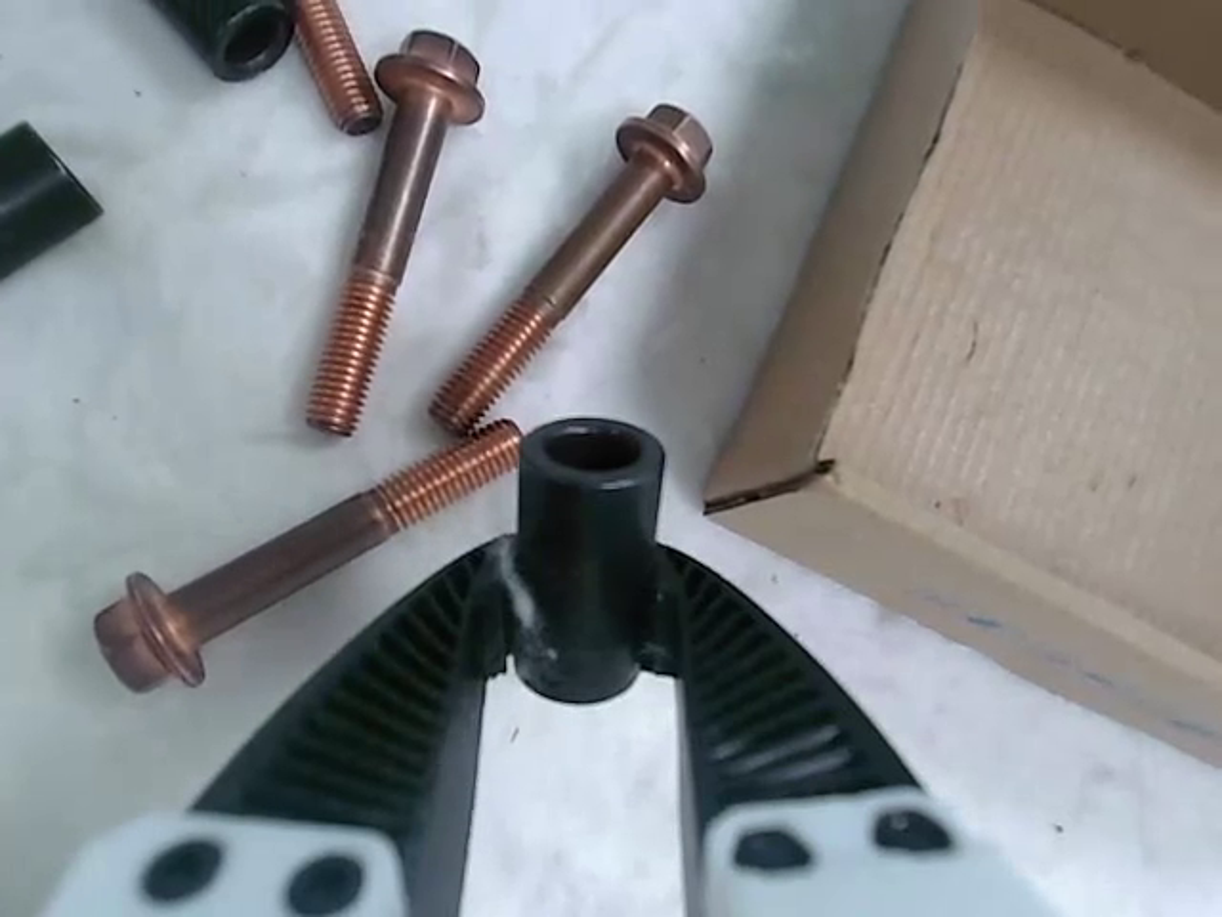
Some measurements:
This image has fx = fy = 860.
**Question:** With the gripper opened to 9mm, will the black sleeve fit between the fingers? Answer yes or no.
**Answer:** no

**Question:** What's the overall length of the black sleeve?
**Answer:** It's 43mm long.

**Question:** How much distance separates the camera from the cardboard box?
**Answer:** Estimated at 216mm.

**Question:** Estimate, in the real 3D scene, the distance from the cardboard box at (1032, 325) to the black sleeve at (587, 556).
**Answer:** Roughly 151mm.

